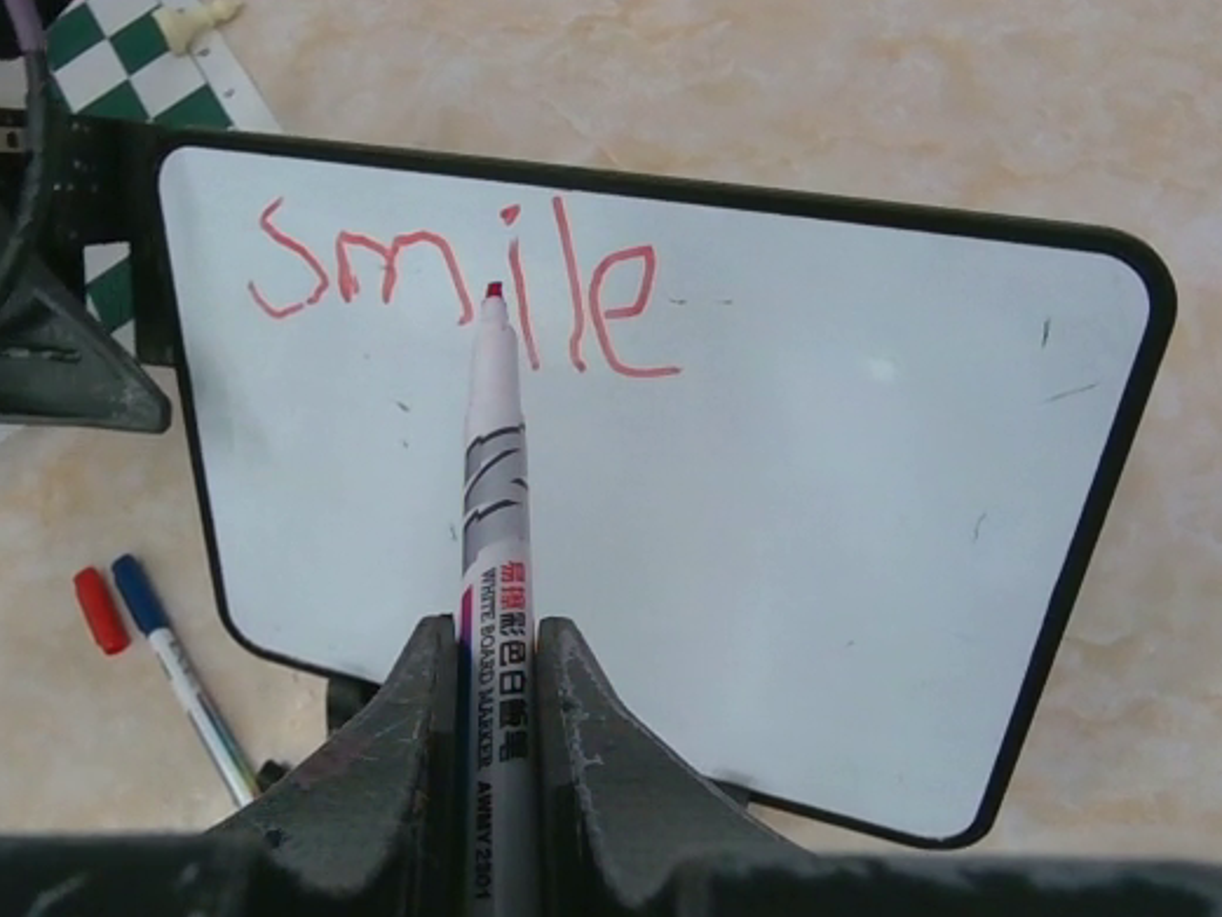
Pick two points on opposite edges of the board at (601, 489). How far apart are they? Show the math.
Real span ≈ 29.6 cm
Opposite edges: (193, 442), (1090, 546)
Apparent span = √((1090 - 193)² + (546 - 442)²) = 903 px
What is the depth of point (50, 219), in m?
0.34
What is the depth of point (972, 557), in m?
0.29
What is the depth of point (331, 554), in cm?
37.5
